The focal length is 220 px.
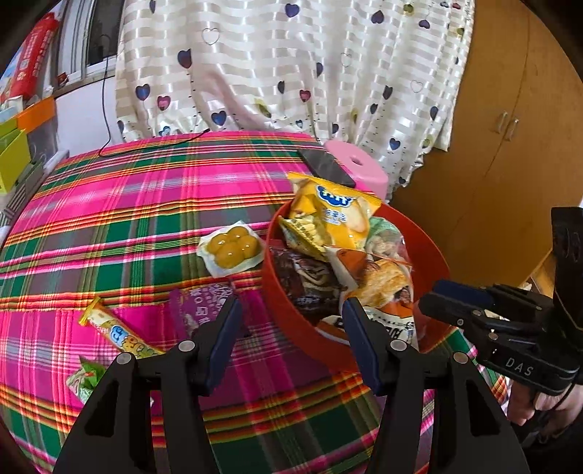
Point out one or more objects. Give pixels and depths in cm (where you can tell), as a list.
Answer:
- wooden cupboard (503,146)
- tabletop (109,226): 23.6 cm
- purple packet (204,302): 16.7 cm

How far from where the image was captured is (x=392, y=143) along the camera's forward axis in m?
0.756

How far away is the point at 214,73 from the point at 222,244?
491 millimetres

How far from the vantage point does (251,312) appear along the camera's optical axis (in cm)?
20.3

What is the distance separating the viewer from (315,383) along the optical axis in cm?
16.5

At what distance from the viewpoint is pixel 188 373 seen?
6.2 cm

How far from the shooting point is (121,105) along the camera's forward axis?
0.411 m

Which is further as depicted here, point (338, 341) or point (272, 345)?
point (272, 345)

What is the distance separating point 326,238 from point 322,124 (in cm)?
67.7

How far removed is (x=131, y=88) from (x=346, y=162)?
665mm

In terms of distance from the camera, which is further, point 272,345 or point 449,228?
point 449,228

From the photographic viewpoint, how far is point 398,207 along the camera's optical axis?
1.058 m

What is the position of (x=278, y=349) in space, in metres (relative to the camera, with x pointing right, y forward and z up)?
(-0.010, 0.183, -0.092)

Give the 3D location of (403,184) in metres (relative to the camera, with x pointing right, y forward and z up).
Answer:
(0.531, 0.921, 0.281)

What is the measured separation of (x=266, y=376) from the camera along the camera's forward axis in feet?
0.536

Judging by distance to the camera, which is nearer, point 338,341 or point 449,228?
point 338,341

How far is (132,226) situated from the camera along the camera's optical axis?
0.245 meters

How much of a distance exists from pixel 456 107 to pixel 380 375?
41.87 inches
